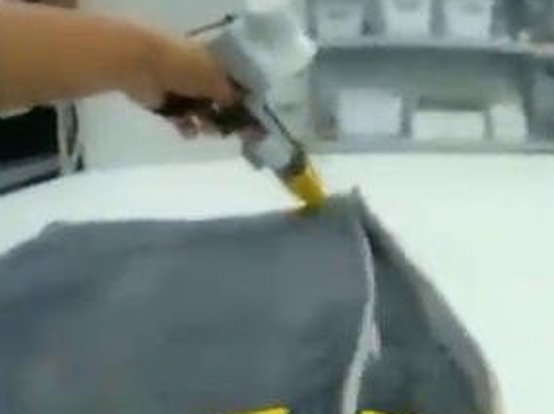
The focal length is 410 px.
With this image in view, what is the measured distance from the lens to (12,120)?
10.665 ft

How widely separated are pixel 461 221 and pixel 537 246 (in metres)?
0.102

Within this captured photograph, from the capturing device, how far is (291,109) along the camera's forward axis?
2.715m

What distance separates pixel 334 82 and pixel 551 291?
102.08 inches

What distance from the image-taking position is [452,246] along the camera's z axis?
1.076ft

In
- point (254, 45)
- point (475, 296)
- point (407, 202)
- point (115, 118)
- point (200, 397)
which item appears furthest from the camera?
point (115, 118)

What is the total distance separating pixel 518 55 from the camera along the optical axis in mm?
2376

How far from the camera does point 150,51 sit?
0.976 feet

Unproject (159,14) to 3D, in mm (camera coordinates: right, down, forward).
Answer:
(-841, -1360, 2589)

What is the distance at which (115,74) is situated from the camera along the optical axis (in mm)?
288

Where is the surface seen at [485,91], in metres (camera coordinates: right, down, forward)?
(1.416, -0.814, 2.491)

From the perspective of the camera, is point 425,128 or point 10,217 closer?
point 10,217

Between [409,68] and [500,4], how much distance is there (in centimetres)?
85.6

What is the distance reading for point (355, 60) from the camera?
2.588 m

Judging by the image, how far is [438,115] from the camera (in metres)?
2.259

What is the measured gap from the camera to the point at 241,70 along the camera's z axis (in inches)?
12.32

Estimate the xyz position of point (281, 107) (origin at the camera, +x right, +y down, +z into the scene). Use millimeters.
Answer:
(28, -674, 2722)

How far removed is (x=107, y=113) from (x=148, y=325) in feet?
9.382

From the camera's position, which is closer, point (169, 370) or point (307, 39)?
point (169, 370)

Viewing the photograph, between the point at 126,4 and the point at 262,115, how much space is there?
282.8cm

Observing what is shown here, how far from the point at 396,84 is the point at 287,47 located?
8.235 ft

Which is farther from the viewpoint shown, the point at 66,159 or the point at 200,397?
the point at 66,159

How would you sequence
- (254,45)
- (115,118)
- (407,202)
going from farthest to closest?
(115,118)
(407,202)
(254,45)
